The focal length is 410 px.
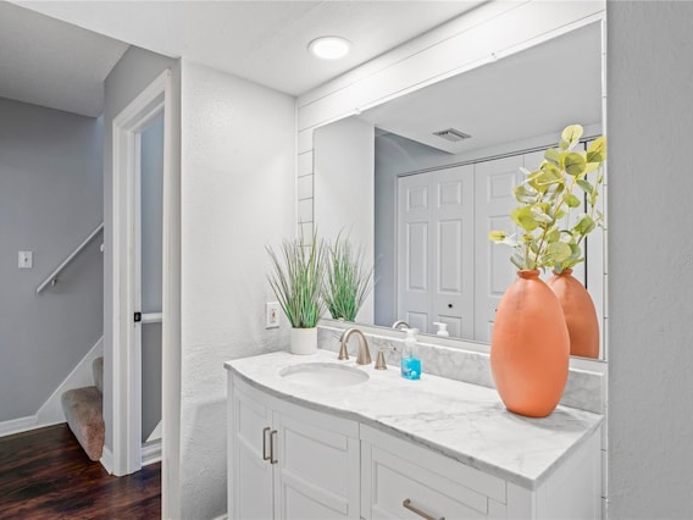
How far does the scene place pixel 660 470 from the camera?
49 centimetres

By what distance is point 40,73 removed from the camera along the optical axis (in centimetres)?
249

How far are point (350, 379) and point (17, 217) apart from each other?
282cm

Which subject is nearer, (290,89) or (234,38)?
(234,38)

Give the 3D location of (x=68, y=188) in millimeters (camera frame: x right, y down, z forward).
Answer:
(-2137, -550, 3136)

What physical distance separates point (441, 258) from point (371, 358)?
0.50 m

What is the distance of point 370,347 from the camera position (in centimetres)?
171

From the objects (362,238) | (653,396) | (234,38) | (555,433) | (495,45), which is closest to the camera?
(653,396)

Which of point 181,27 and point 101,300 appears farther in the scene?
point 101,300

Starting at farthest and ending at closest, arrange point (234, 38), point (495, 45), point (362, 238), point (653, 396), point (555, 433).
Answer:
1. point (362, 238)
2. point (234, 38)
3. point (495, 45)
4. point (555, 433)
5. point (653, 396)

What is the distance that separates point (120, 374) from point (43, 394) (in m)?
1.25

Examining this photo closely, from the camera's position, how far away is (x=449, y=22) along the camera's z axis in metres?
1.43

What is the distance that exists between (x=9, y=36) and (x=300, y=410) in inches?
93.9

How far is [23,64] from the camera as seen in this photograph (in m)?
2.37

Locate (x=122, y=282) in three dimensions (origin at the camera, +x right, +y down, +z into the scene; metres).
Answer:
(-1.26, 0.13, 2.30)

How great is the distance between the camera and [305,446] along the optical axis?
124 cm

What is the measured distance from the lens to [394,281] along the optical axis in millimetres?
1699

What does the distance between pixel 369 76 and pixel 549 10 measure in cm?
73

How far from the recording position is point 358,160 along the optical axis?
1.87 meters

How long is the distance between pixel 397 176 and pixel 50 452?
274 cm

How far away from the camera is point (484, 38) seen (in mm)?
1341

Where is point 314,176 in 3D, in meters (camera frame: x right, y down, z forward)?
(-0.16, -0.40, 1.99)

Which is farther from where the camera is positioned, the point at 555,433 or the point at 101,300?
the point at 101,300
